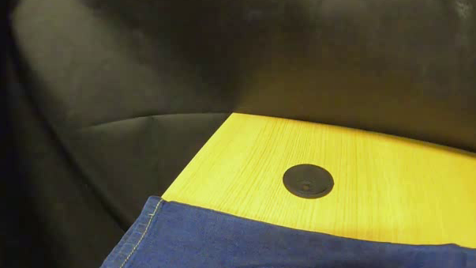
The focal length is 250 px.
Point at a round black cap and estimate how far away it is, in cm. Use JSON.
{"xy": [308, 181], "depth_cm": 25.3}
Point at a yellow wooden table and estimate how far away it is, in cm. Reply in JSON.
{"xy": [411, 189], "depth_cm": 23.2}
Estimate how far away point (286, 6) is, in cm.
23.6
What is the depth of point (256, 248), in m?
0.18
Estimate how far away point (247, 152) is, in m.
0.29
